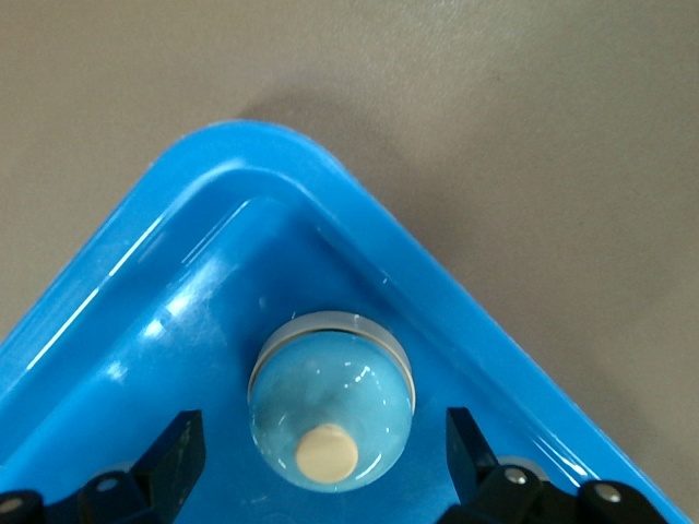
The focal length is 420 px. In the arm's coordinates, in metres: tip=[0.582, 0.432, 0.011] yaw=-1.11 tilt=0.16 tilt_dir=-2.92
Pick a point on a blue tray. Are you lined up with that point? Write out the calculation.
Blue tray: pixel (246, 231)
Where the gripper would land: (324, 417)
Offset right in the picture: about -0.027 m
Offset up in the picture: about 0.071 m
Picture right, in the arm's axes = (cos(yaw), sin(yaw)) = (cos(-1.11), sin(-1.11)) = (0.445, -0.896)
Picture up, in the arm's axes = (-sin(yaw), cos(yaw)) = (0.896, 0.445)
Move = offset right * picture right + offset up * picture up = -0.027 * (0.445, -0.896) + 0.071 * (0.896, 0.445) = (0.052, 0.056) m
Target = tip + move = (0.582, 0.432) + (0.052, 0.056) = (0.634, 0.488) m
Distance to move = sqrt(0.052^2 + 0.056^2) = 0.076 m
Lined up (within 0.02 m)? 0.076 >= 0.02, so no
